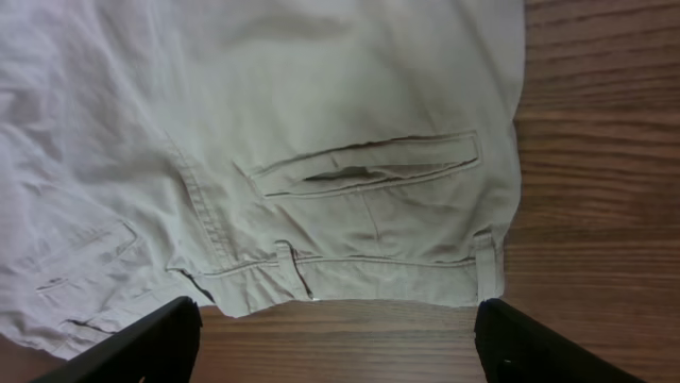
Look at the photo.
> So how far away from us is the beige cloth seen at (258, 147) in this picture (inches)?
9.5 inches
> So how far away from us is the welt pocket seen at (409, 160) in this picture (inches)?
8.6 inches
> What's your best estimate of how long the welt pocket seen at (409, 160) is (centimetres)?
15.3 centimetres
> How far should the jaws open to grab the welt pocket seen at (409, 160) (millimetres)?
30 millimetres
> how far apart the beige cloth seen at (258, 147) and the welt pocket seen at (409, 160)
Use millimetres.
103 millimetres
